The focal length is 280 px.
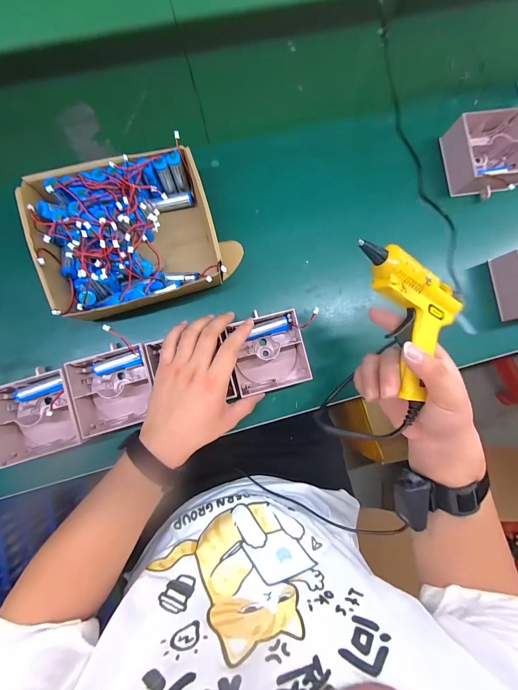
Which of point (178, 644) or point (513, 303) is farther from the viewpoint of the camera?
point (513, 303)

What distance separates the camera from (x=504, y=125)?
0.44m

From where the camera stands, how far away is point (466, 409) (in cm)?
28.3

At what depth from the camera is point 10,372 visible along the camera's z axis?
17.02 inches

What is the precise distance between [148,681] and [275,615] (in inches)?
4.73

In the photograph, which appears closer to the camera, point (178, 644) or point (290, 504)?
point (178, 644)

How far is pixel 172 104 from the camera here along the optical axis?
17.88 inches

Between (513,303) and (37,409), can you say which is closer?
(37,409)

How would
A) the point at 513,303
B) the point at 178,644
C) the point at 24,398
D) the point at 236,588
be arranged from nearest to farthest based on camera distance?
1. the point at 178,644
2. the point at 236,588
3. the point at 24,398
4. the point at 513,303

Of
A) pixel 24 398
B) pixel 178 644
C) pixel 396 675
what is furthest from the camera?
pixel 24 398

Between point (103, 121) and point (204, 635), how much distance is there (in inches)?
26.69

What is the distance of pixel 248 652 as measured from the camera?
248mm

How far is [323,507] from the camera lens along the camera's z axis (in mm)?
442

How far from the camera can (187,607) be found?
30.1 centimetres

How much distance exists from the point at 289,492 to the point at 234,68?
0.71 meters

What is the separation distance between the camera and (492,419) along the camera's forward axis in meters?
1.22

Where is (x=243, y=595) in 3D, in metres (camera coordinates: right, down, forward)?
(-0.017, 0.285, 0.319)

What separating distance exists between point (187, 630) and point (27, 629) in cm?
15.6

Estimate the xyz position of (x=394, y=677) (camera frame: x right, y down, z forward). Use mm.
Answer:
(104, 254, 214)

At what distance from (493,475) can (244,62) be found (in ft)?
4.73

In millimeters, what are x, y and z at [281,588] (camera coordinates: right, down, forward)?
(26, 276, 318)

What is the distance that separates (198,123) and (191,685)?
0.67 m

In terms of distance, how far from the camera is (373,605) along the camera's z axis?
0.900ft
